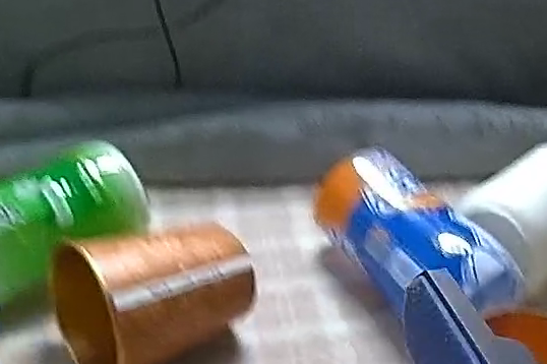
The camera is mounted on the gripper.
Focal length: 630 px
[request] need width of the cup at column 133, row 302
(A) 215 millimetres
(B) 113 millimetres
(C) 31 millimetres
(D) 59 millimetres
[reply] (D)
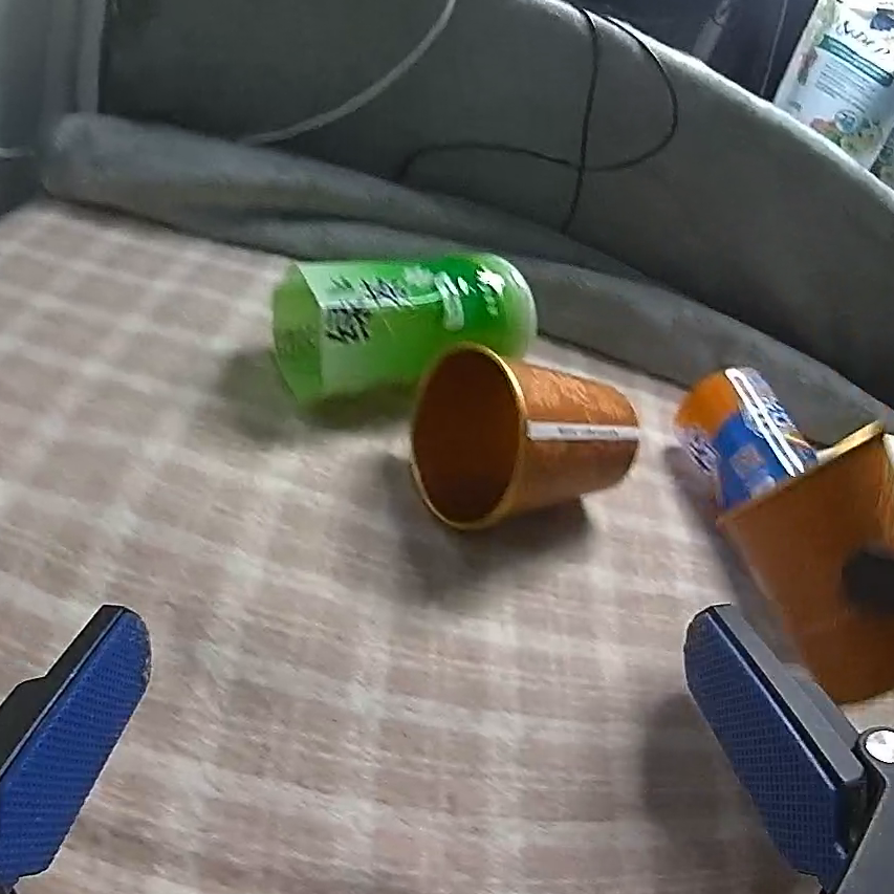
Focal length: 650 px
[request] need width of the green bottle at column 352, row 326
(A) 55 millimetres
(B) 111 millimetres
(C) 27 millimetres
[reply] (A)
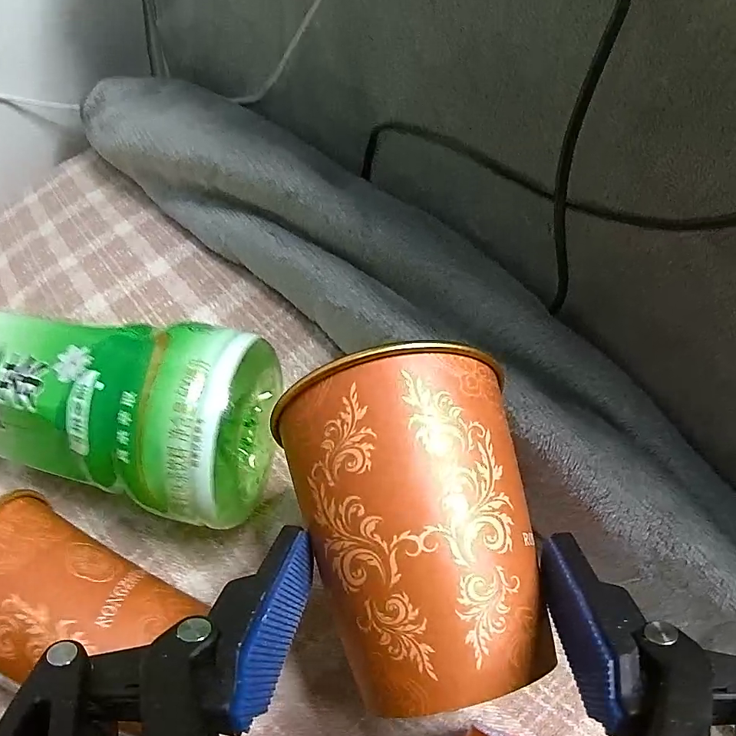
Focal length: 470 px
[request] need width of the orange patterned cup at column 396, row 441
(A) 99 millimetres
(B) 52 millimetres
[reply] (B)
